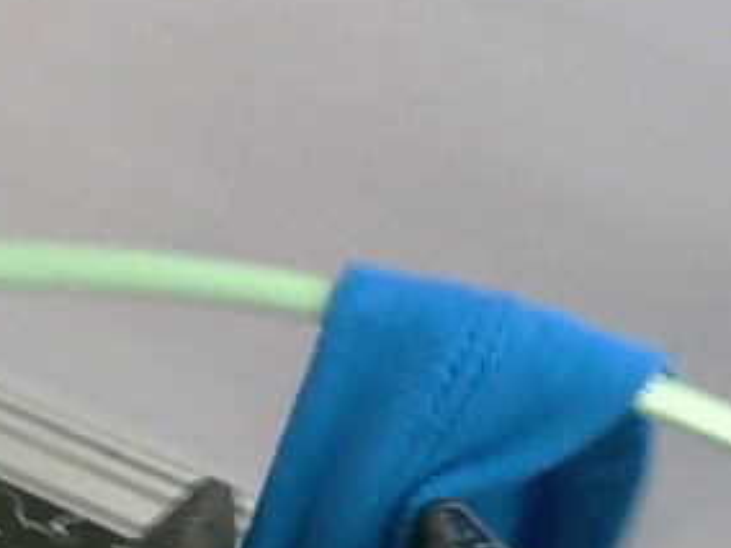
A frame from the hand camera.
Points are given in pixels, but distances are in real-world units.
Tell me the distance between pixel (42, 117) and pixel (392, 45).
Around 22.0 centimetres
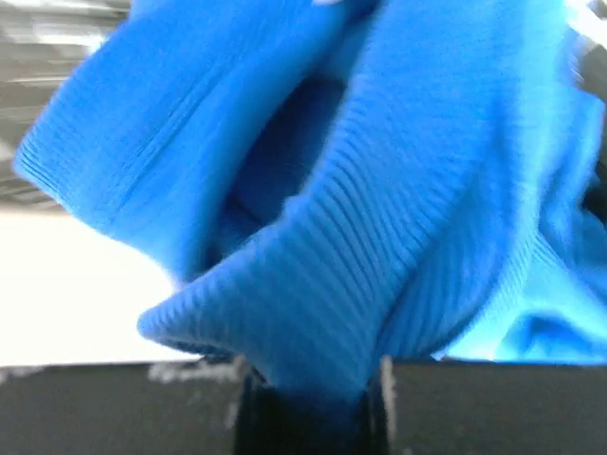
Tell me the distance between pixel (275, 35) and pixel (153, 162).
Around 4.1 centimetres
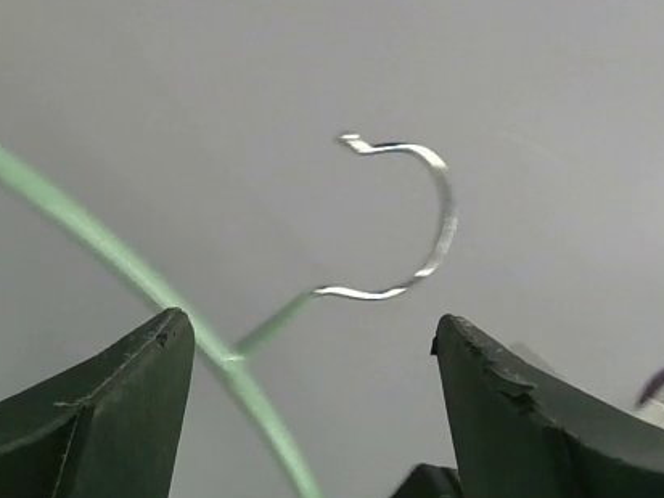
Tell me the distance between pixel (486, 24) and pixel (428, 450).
Around 42.7 centimetres
